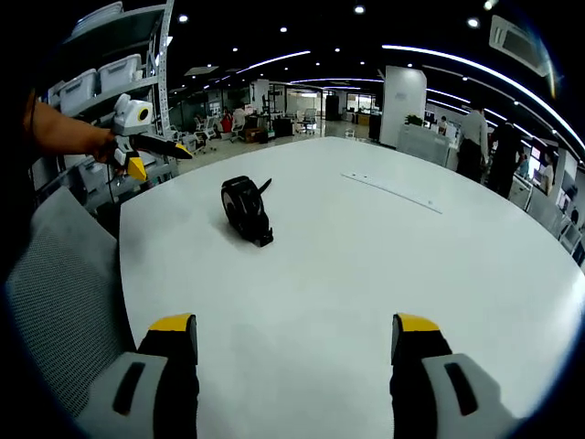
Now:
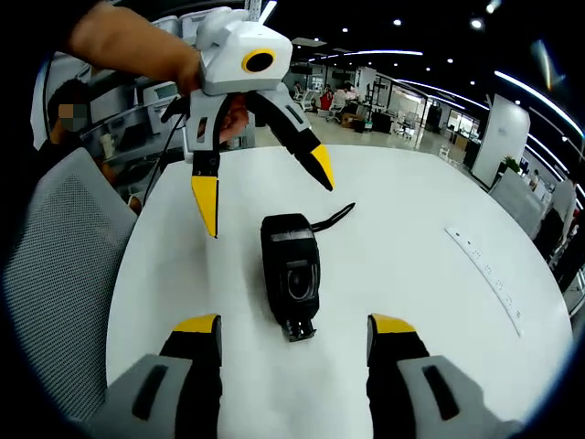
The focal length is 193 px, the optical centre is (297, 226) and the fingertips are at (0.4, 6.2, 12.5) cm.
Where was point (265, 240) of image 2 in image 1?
[227, 189]
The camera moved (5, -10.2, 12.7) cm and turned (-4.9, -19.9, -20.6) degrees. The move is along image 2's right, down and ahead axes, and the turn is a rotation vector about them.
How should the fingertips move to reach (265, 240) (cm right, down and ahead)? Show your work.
Same point in image 1: (227, 189)
Lens distortion: small
Without the rotation = (227, 189) rotated by (4.9, 19.9, 20.6) degrees = (314, 164)
Shift in y = 164 − 240 = -76 px
Pixels from centre = 164 − 226 = -62 px
Depth = (focal length × move down − pixels from centre × move ahead) ÷ shift = (193 × (-10.2) − (-62) × 12.7) ÷ (-76) = (-1968.6 − (-787.4)) ÷ (-76) = -1181.2 ÷ (-76) = 15.5 cm
Right of the camera = (x − centre x) × depth ÷ focal length = (265 − 297) × 15.5 ÷ 193 = -2.6 cm
Down from the camera = (y − centre y) × depth ÷ focal length = (240 − 226) × 15.5 ÷ 193 = 1.1 cm
From the fingertips = (right, down, depth) − fingertips = (-2.6, 1.1, 15.5) − (0.4, 6.2, 12.5) = (-3.0, -5.1, 3.0) cm
Between the fingers? no
